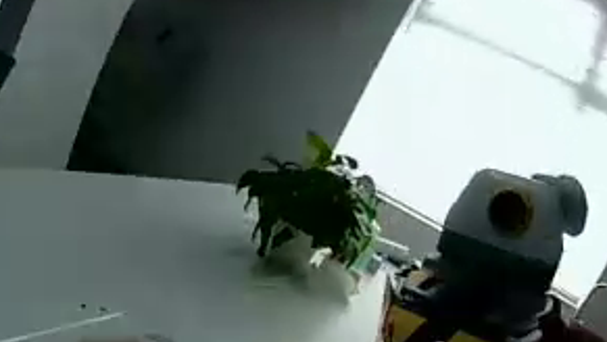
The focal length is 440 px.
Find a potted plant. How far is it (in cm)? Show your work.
Location: (313, 203)
Opposite edges: (285, 162), (342, 266)
Size in the image = √((342 - 285)² + (266 - 162)²) = 119 px
Actual size ≈ 32.3 cm
Distance from the camera = focal length × actual size / size in the image = 440 × 32.3 / 119 = 119.4 cm
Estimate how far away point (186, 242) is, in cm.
103.0
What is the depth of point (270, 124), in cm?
282.4
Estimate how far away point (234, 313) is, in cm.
83.4
